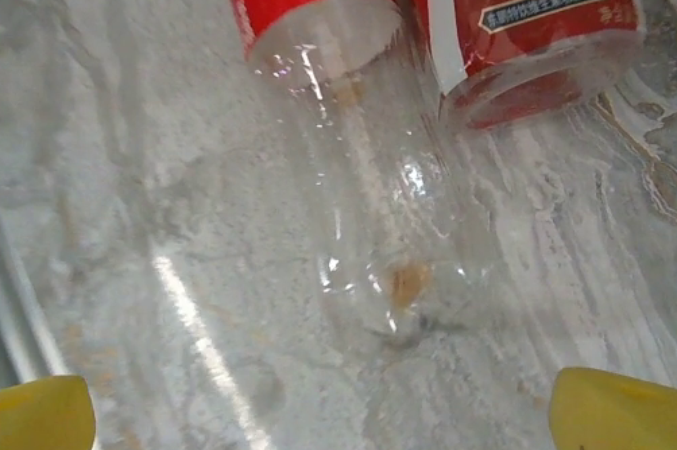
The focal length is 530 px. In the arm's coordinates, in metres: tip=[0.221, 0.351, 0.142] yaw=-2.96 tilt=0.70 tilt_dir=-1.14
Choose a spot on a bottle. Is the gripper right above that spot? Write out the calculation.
Bottle: pixel (328, 37)
Going straight down, the gripper lands at: (384, 356)
Error right in the image ≈ -0.010 m
Error up in the image ≈ 0.116 m
Image right, in the arm's axes = (cos(yaw), sin(yaw)) = (cos(-2.96), sin(-2.96)) = (-0.984, -0.181)
Image up, in the arm's axes = (-sin(yaw), cos(yaw)) = (0.181, -0.984)
Move = error right · image right + error up · image up = -0.010 · (-0.984, -0.181) + 0.116 · (0.181, -0.984) = (0.031, -0.112) m
Goal = tip + move = (0.221, 0.351) + (0.031, -0.112) = (0.252, 0.239) m
Length of the move = √(0.031² + (-0.112)²) = 0.116 m
Lined up (within 0.02 m)? 0.116 ≥ 0.02, so no
